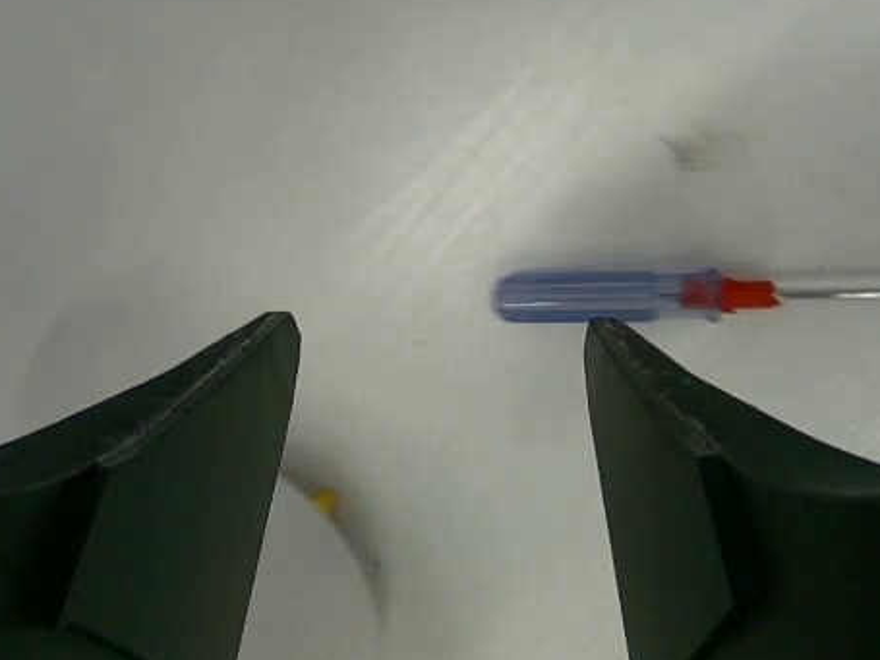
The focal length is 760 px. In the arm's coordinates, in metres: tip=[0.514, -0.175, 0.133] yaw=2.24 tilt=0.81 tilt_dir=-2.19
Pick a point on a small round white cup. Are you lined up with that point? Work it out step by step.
Small round white cup: pixel (316, 612)
Spot straight below the gripper: (541, 264)
Offset right in the picture ≈ -0.068 m
Offset up in the picture ≈ -0.117 m
Picture right, in the arm's axes = (cos(yaw), sin(yaw)) = (cos(2.24), sin(2.24)) = (-0.620, 0.784)
Picture up, in the arm's axes = (-sin(yaw), cos(yaw)) = (-0.784, -0.620)
Move = offset right × picture right + offset up × picture up = -0.068 × (-0.620, 0.784) + (-0.117) × (-0.784, -0.620) = (0.134, 0.019) m
Goal = tip + move = (0.514, -0.175) + (0.134, 0.019) = (0.648, -0.156) m
Distance to move = √(0.134² + 0.019²) = 0.135 m
Lined up (within 0.02 m)? 0.135 ≥ 0.02, so no
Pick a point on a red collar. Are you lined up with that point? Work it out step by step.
Red collar: pixel (747, 295)
Spot straight below the gripper: (541, 264)
Offset right in the picture ≈ 0.063 m
Offset up in the picture ≈ -0.005 m
Picture right, in the arm's axes = (cos(yaw), sin(yaw)) = (cos(2.24), sin(2.24)) = (-0.620, 0.784)
Picture up, in the arm's axes = (-sin(yaw), cos(yaw)) = (-0.784, -0.620)
Move = offset right × picture right + offset up × picture up = 0.063 × (-0.620, 0.784) + (-0.005) × (-0.784, -0.620) = (-0.035, 0.052) m
Goal = tip + move = (0.514, -0.175) + (-0.035, 0.052) = (0.479, -0.123) m
Distance to move = √((-0.035)² + 0.052²) = 0.063 m
Lined up (within 0.02 m)? 0.063 ≥ 0.02, so no
